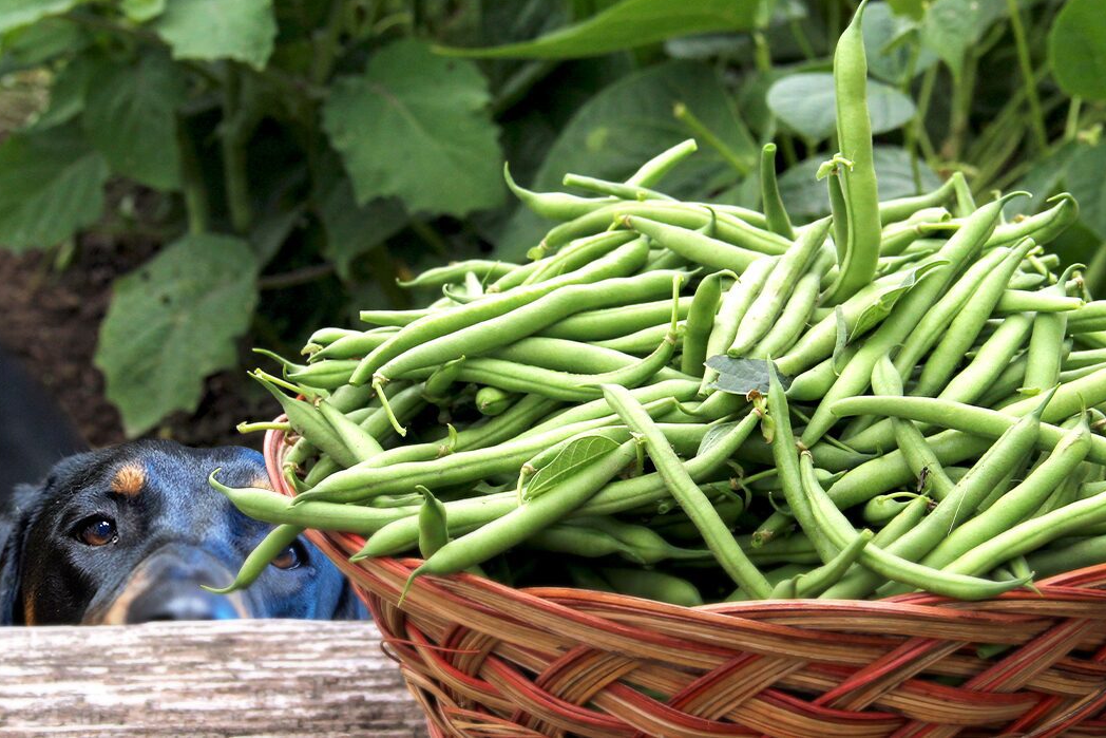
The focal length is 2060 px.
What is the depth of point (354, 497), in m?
0.765
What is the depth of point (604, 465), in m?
0.743
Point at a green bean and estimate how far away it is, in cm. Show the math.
Location: (860, 164)
Edge pixels: (857, 288), (860, 3)
Size in the image = sqrt((860 - 857)^2 + (288 - 3)^2) = 285 px
Physical size ≈ 10.8 cm
Depth = focal length * physical size / size in the image = 2060 * 10.8 / 285 = 78.1 cm
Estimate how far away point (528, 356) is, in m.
0.802
